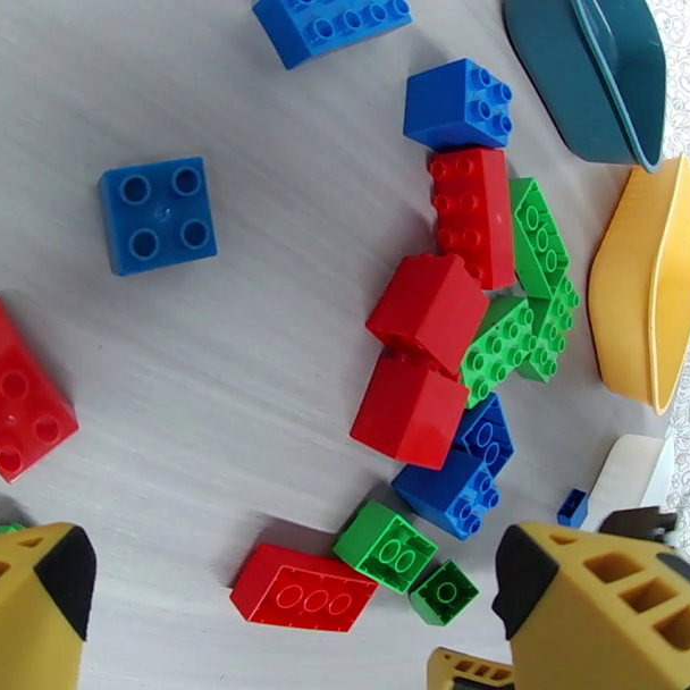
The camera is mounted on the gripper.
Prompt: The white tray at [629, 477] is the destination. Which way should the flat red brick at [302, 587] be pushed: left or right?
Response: right

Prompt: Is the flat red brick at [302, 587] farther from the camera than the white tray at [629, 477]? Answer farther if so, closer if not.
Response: closer

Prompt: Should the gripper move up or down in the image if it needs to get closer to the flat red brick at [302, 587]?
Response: down

